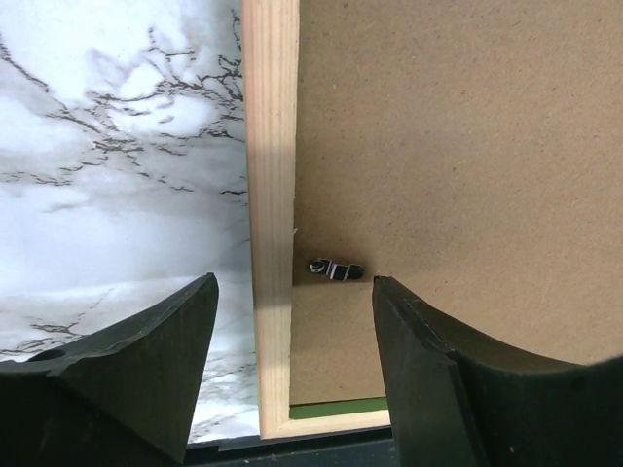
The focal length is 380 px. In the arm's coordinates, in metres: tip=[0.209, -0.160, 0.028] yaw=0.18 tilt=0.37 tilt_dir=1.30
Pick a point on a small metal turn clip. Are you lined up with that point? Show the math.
Small metal turn clip: at (325, 267)
Going straight down, the gripper lands at: (295, 273)
Gap right in the picture ≈ 0.013 m
Gap up in the picture ≈ 0.002 m
Picture right, in the arm's axes = (cos(yaw), sin(yaw)) = (cos(0.18), sin(0.18)) = (0.984, 0.179)
Picture up, in the arm's axes = (-sin(yaw), cos(yaw)) = (-0.179, 0.984)
Move = gap right * picture right + gap up * picture up = 0.013 * (0.984, 0.179) + 0.002 * (-0.179, 0.984) = (0.012, 0.004) m
Goal = tip + move = (0.209, -0.160) + (0.012, 0.004) = (0.221, -0.156) m
Length of the move = sqrt(0.012^2 + 0.004^2) = 0.013 m
Lined up (within 0.02 m)? 0.013 < 0.02, so yes
